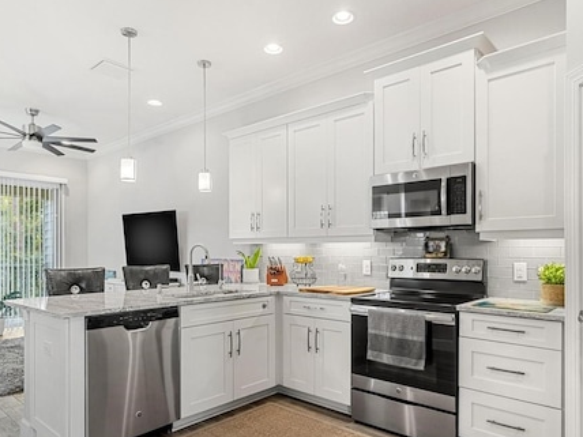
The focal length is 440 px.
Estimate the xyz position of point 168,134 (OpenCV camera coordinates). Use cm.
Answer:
(-173, -117, 614)

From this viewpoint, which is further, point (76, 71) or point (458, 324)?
point (76, 71)

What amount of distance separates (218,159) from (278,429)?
3.24 metres

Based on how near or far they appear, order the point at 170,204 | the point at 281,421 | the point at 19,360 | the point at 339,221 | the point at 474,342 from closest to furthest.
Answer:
the point at 474,342
the point at 281,421
the point at 339,221
the point at 19,360
the point at 170,204

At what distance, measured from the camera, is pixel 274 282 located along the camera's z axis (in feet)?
13.9

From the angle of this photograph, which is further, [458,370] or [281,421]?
[281,421]

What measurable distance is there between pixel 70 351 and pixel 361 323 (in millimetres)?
1918

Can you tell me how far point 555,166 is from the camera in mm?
2623

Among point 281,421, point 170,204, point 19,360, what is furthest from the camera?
point 170,204

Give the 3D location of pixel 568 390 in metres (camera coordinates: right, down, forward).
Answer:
(1.42, 0.88, 2.20)

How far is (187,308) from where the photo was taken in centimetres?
305

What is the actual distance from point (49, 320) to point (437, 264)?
2.68 meters

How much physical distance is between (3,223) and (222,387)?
18.6 feet

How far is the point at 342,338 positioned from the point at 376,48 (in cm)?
249

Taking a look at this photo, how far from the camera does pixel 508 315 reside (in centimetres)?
250

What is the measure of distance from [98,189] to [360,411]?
615cm

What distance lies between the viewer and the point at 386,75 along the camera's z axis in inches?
136

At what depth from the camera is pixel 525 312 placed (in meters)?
2.44

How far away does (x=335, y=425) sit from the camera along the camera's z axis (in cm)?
309

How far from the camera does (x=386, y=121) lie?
11.2 ft

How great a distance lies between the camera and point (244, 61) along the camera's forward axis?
4179 millimetres

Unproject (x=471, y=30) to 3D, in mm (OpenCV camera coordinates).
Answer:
(1380, -1433, 3419)

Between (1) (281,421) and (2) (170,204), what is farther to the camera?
(2) (170,204)
